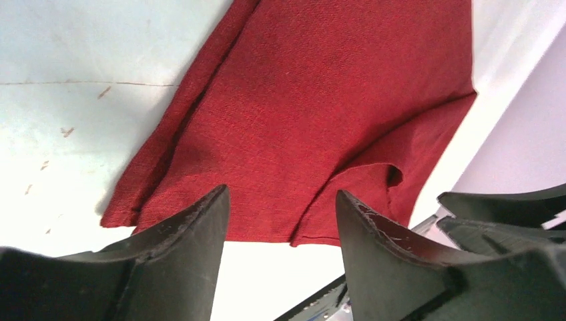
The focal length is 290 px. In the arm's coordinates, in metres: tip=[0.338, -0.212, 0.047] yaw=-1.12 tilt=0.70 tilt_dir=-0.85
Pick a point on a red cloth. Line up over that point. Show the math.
Red cloth: at (323, 100)
Going straight down, the gripper lands at: (244, 162)
Error right in the image: about 0.061 m
Error up in the image: about 0.020 m
Image right, in the arm's axes = (cos(yaw), sin(yaw)) = (cos(-1.12), sin(-1.12)) = (0.436, -0.900)
Image up, in the arm's axes = (-sin(yaw), cos(yaw)) = (0.900, 0.436)
Move = error right * image right + error up * image up = 0.061 * (0.436, -0.900) + 0.020 * (0.900, 0.436) = (0.045, -0.046) m
Target = tip + move = (0.338, -0.212) + (0.045, -0.046) = (0.383, -0.258) m
Length of the move = sqrt(0.045^2 + (-0.046)^2) = 0.064 m
Lined up before moving (within 0.02 m)? 0.064 >= 0.02, so no
